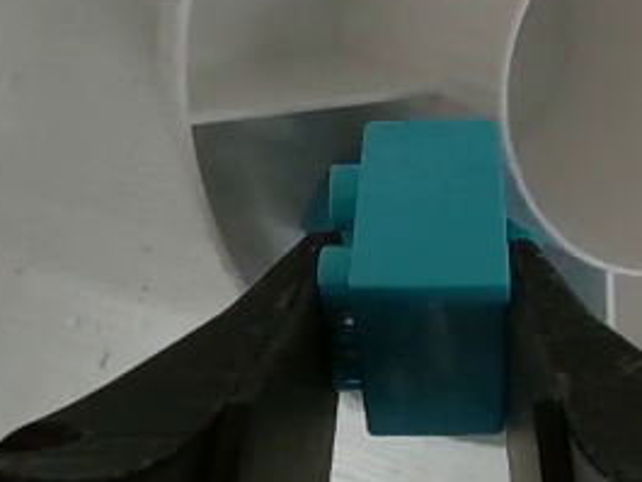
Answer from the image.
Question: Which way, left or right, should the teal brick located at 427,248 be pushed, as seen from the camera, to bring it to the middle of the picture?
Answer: left

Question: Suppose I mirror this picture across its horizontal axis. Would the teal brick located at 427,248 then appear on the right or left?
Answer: right

